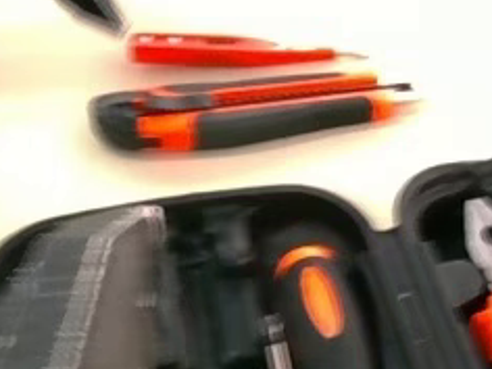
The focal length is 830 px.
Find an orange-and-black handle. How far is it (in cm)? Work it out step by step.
Location: (315, 301)
Opposite edges: (295, 360), (368, 335)
Size in pixels = √((368 − 295)² + (360 − 335)²) = 77 px
Physical size ≈ 2.5 cm
Distance from the camera = focal length × physical size / size in pixels = 830 × 2.5 / 77 = 26.9 cm
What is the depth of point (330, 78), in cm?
39.1
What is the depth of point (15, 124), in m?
0.383
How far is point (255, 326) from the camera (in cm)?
27.7
